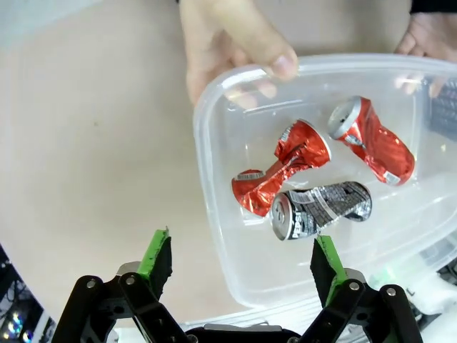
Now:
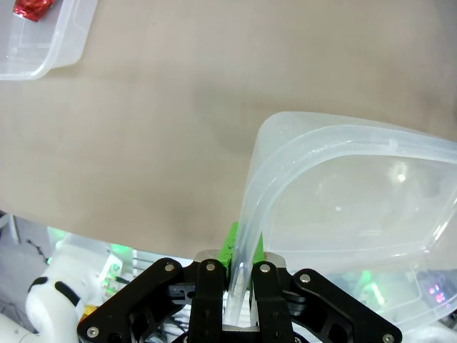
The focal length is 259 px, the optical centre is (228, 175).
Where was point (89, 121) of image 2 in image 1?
[110, 261]
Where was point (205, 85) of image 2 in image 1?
[183, 212]
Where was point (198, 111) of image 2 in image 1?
[187, 231]
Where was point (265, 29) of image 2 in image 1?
[212, 150]
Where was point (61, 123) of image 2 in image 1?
[88, 267]
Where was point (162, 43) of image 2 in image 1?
[135, 193]
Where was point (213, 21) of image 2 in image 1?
[166, 162]
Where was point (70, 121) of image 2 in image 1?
[94, 264]
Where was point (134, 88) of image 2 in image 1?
[131, 231]
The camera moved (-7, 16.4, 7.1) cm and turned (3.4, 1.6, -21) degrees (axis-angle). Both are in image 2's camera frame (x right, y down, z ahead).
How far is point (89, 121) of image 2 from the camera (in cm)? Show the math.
In image 1: (110, 261)
Lens distortion: too large to triangulate
Depth ≈ 32.5 cm
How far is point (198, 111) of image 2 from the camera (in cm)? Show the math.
In image 1: (187, 231)
Lens distortion: small
Corrected for the turn = (187, 231) rotated by (-3.4, -1.6, 21) degrees = (159, 227)
Shift in y = 227 - 111 = 116 px
Pixels from centre = 227 - 175 = 52 px
Depth = (focal length × move down - pixels from centre × move ahead) / shift = (259 × 16.4 - 52 × 7.1) / 116 = (4247.6 - 369.2) / 116 = 3878.4 / 116 = 33.4 cm
